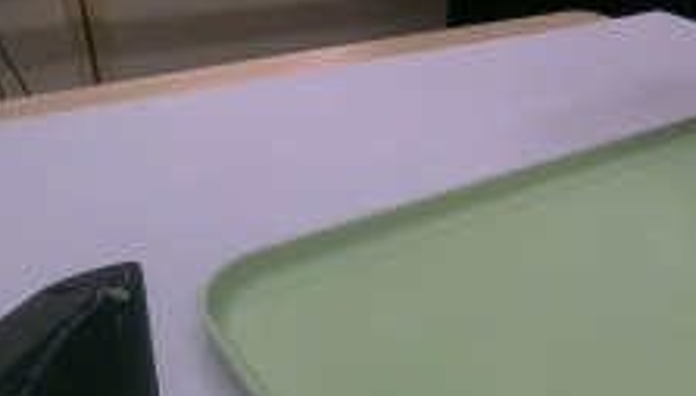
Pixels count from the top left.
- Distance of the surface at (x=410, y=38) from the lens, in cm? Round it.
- 67cm.
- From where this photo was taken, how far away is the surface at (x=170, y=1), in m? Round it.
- 1.58m.
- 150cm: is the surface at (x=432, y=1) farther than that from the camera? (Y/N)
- Y.
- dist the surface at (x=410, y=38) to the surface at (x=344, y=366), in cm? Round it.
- 49cm.
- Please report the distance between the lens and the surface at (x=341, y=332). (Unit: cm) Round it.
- 25cm.
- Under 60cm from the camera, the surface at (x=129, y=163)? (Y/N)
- Y.
